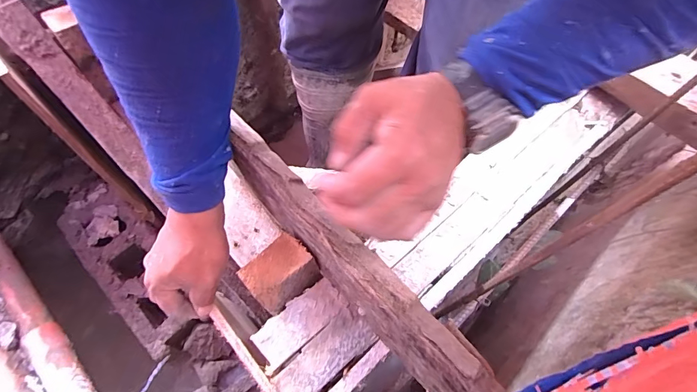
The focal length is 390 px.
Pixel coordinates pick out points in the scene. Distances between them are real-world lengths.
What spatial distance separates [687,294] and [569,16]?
25.3cm

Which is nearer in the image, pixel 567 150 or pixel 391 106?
pixel 391 106

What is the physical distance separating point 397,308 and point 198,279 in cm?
19.9

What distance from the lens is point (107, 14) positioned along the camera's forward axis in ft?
0.861

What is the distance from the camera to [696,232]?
391mm

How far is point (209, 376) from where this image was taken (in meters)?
0.768

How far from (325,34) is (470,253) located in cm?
37.6

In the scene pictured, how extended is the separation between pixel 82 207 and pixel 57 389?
414 millimetres

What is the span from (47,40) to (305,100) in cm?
39.0

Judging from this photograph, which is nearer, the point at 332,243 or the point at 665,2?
the point at 665,2

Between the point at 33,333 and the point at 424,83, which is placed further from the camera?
the point at 33,333

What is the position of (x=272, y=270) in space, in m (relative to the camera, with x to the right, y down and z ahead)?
(-0.073, 0.071, 0.371)

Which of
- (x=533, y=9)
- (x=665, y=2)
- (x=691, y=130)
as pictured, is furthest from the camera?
(x=691, y=130)

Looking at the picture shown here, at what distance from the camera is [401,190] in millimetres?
258

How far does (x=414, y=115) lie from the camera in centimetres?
25.7

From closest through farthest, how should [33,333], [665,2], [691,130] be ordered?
[665,2] < [691,130] < [33,333]

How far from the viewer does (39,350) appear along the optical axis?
0.585 meters

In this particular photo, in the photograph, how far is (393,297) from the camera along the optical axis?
32.0 cm

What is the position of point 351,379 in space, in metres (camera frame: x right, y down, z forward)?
(0.003, 0.181, 0.381)

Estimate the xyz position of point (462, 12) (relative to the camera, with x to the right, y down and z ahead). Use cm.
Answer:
(12.6, -20.2, 42.8)

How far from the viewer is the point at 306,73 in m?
0.685

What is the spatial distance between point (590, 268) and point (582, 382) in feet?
1.328

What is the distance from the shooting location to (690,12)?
9.17 inches
